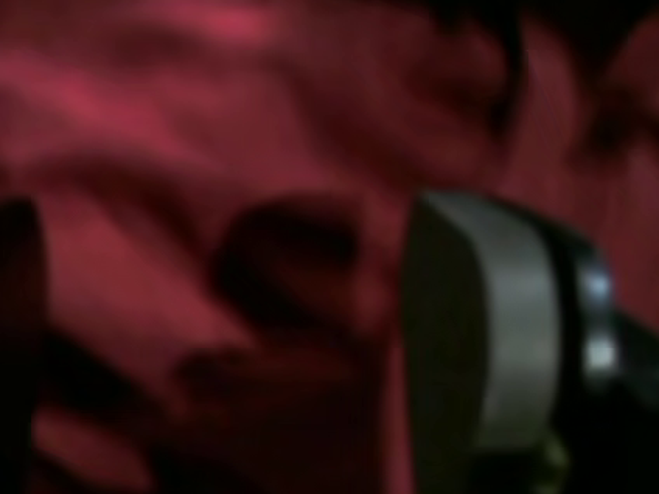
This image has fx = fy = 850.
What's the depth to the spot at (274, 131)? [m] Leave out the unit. 0.198
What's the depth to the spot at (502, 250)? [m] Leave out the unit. 0.087
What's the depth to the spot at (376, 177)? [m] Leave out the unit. 0.200
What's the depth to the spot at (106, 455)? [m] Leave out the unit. 0.178
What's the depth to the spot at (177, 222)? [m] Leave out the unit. 0.190
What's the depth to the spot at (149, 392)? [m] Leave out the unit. 0.178
